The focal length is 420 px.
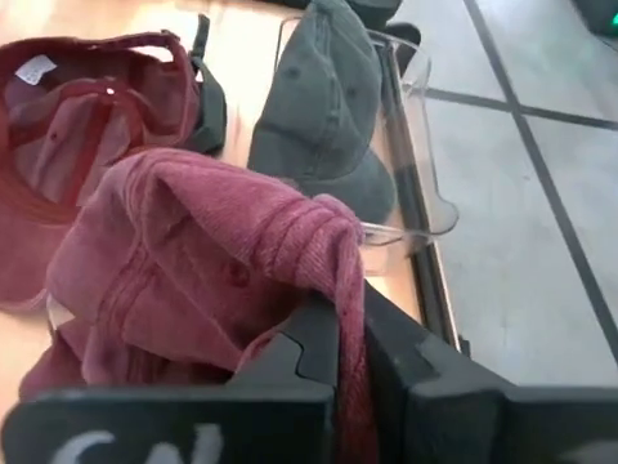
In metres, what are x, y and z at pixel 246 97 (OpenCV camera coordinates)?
(-0.078, -0.166, 0.513)

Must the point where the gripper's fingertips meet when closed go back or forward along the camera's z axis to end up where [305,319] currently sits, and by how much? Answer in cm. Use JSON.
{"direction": "back", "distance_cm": 3.2}

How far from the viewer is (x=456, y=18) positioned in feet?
7.94

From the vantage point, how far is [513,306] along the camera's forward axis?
1526 mm

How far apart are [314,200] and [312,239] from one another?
1.4 centimetres

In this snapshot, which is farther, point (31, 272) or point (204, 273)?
point (31, 272)

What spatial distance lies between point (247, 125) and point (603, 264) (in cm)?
180.9

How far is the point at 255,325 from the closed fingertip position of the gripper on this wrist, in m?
0.02

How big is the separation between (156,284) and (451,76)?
2.28 metres

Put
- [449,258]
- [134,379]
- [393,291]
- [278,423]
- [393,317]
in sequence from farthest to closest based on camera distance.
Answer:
[449,258] → [393,291] → [134,379] → [393,317] → [278,423]

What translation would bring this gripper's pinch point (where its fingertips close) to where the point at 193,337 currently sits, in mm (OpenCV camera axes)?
(-41, 13, 15)

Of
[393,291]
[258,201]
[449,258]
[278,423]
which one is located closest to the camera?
[278,423]

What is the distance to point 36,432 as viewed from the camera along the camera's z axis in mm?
35

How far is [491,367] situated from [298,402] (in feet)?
5.04

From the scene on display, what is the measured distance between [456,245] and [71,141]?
4.744 ft

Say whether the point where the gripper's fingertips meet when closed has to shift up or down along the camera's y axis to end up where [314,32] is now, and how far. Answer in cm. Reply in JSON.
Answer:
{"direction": "up", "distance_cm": 16.9}

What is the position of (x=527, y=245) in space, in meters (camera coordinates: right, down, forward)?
(0.862, 0.053, 1.689)

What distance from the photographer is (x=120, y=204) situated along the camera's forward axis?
0.13 m

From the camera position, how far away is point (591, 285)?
167.5cm

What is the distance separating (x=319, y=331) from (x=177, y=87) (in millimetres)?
392

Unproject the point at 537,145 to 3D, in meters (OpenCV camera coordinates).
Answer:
(1.084, -0.414, 2.025)

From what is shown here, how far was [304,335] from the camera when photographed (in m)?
0.07

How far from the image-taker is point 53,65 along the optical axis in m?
0.38

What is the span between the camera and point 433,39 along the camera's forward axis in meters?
2.25

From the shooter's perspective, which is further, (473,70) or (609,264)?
(473,70)

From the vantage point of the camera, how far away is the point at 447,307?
422 mm

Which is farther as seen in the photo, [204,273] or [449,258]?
[449,258]
